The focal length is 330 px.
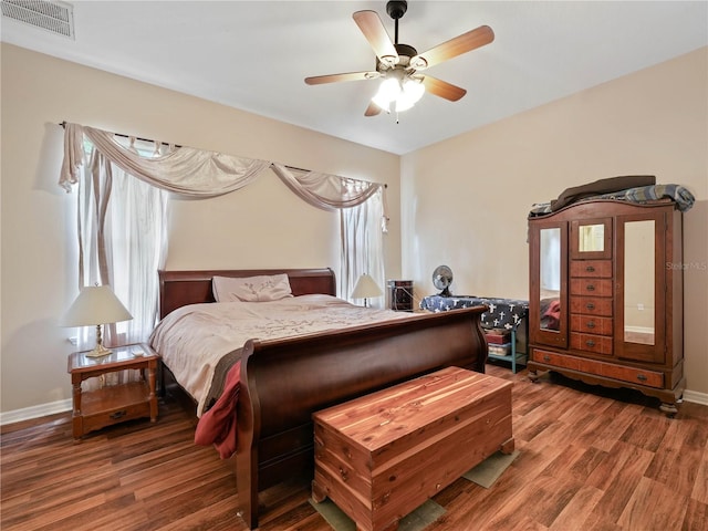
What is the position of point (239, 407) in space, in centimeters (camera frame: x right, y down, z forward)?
(-52, 65, 153)

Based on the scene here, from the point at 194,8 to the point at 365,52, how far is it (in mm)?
1240

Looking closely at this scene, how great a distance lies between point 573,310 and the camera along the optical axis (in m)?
2.95

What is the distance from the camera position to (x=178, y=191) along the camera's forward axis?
316cm

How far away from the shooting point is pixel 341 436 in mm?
1439

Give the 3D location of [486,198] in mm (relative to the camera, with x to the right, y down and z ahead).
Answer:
(1649, -835, 4168)

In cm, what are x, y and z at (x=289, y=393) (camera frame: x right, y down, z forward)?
(-30, 60, 157)

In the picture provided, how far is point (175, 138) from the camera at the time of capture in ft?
10.6

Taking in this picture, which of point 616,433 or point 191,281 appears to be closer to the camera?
point 616,433

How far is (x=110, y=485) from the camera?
70.3 inches

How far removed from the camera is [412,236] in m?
5.12

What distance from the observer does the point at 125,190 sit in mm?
2932

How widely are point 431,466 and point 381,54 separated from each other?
229cm

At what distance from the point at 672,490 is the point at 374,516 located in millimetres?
1564

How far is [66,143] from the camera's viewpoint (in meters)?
2.62

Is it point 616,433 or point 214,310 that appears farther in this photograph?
point 214,310

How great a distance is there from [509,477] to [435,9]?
9.46 ft

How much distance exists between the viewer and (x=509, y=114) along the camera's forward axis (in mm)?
3842

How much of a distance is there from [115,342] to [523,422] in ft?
10.9

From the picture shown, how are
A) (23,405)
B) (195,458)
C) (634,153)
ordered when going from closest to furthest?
(195,458) → (23,405) → (634,153)

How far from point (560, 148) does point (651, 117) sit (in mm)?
727

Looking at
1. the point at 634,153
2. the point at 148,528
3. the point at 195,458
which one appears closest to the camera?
the point at 148,528

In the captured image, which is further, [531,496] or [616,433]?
[616,433]
